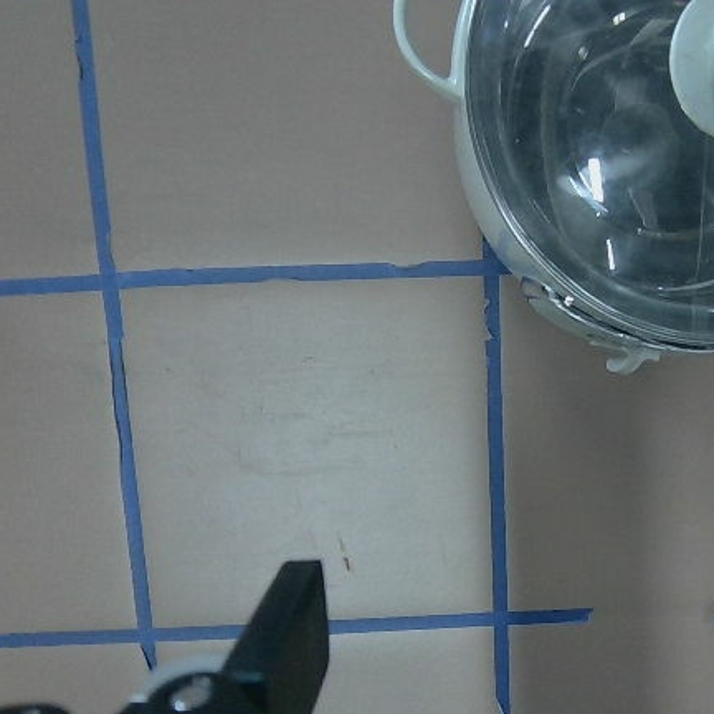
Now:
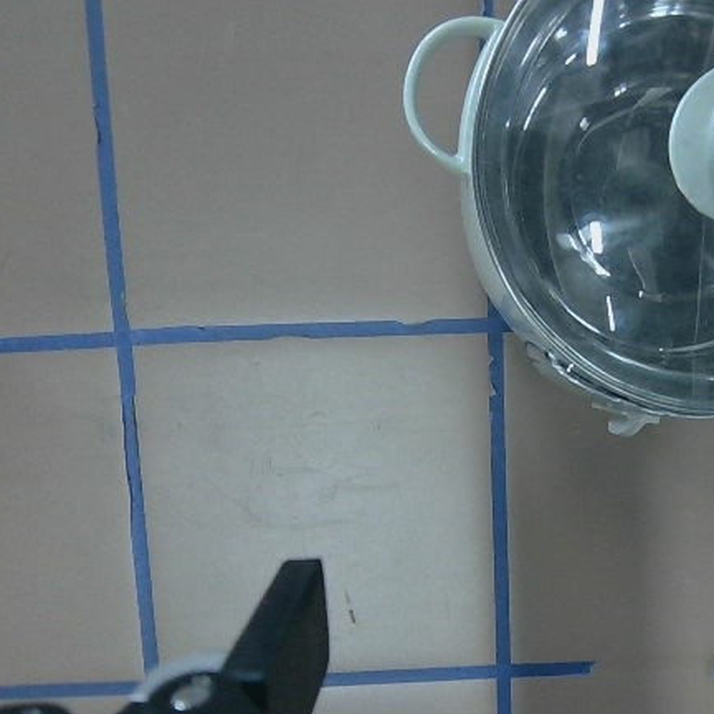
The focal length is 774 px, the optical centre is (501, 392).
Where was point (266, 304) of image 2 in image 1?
[256, 246]
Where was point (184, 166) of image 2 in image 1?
[168, 101]
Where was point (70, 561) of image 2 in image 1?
[60, 509]
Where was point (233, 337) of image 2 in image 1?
[222, 280]
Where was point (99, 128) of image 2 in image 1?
[81, 61]
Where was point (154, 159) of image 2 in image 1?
[138, 94]
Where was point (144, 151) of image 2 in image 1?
[127, 85]
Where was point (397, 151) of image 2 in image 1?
[389, 85]
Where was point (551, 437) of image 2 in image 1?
[548, 382]
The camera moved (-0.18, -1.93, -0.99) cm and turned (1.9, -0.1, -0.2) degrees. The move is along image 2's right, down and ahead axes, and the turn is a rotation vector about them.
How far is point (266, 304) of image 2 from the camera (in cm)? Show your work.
Same point in image 1: (256, 246)
Lens distortion: small
Without the rotation = (256, 246) rotated by (-1.9, 0.1, 0.2) degrees = (259, 272)
Parallax in y = 272 - 304 = -32 px
Pixels from centre = 272 - 392 = -120 px
Depth = (focal length * move down - pixels from centre * move ahead) / parallax = (774 * (-1.93) - (-120) * (-0.99)) / (-32) = (-1493.82 - 118.8) / (-32) = -1612.62 / (-32) = 50.4 cm
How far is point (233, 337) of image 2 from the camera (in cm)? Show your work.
Same point in image 1: (222, 280)
Lens distortion: small
Without the rotation = (222, 280) rotated by (-1.9, 0.1, 0.2) degrees = (225, 305)
Parallax in y = 305 - 337 = -32 px
Pixels from centre = 305 - 392 = -87 px
Depth = (focal length * move down - pixels from centre * move ahead) / parallax = (774 * (-1.93) - (-87) * (-0.99)) / (-32) = (-1493.82 - 86.13) / (-32) = -1579.95 / (-32) = 49.4 cm
